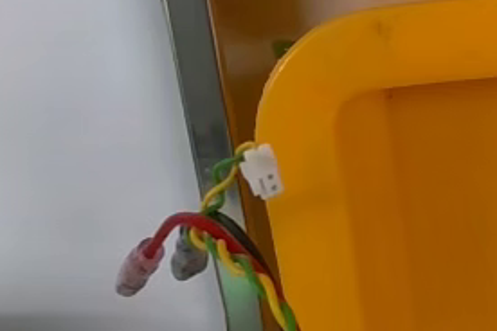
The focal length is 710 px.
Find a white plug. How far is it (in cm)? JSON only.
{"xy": [260, 171], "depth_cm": 13.9}
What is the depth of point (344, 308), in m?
0.152
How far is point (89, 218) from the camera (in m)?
0.229
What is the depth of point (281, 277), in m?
0.151
